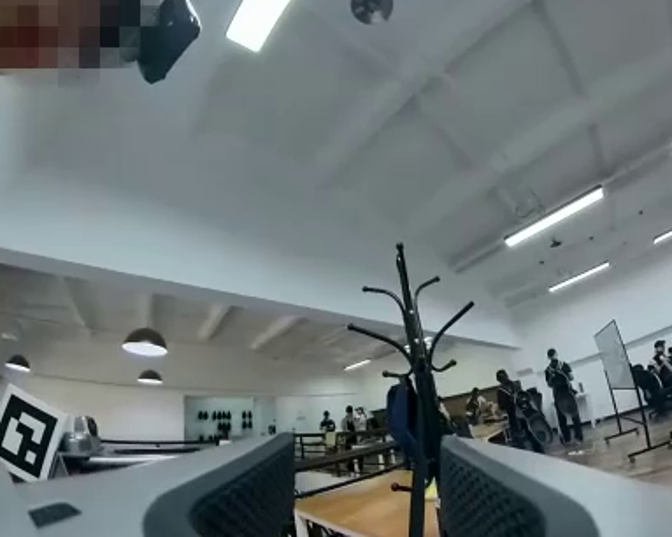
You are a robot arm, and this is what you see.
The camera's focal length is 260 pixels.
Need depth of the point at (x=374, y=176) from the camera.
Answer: 2.9 meters.
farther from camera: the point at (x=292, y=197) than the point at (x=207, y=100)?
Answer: Yep.
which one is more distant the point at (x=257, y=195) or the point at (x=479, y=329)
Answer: The point at (x=479, y=329).
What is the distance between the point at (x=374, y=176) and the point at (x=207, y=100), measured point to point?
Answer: 1.8 meters.
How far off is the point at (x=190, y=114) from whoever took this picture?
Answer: 2.1 meters.
